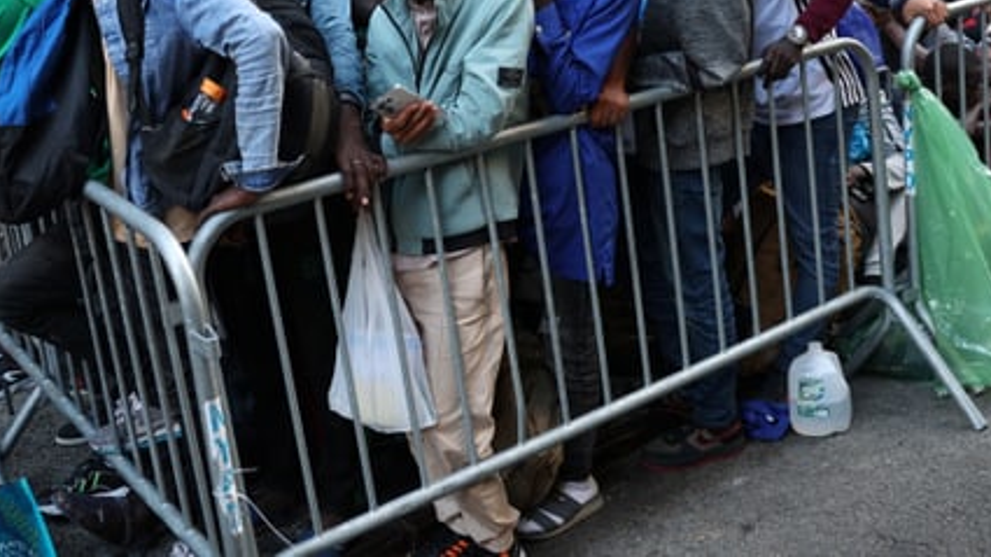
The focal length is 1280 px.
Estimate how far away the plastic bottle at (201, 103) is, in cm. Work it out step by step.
Opposite edges: (212, 79), (186, 121)
Actual span ≈ 12.2 cm
Apparent span = √((212 − 186)² + (121 − 79)²) = 49 px
Distance = focal length × actual span ÷ apparent span = 1280 × 12.2 ÷ 49 = 318.7 cm
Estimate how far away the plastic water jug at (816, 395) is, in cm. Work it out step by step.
Opposite edges: (815, 341), (822, 437)
Actual span ≈ 32.5 cm
Apparent span = √((822 − 815)² + (437 − 341)²) = 96 px
Distance = focal length × actual span ÷ apparent span = 1280 × 32.5 ÷ 96 = 433.3 cm
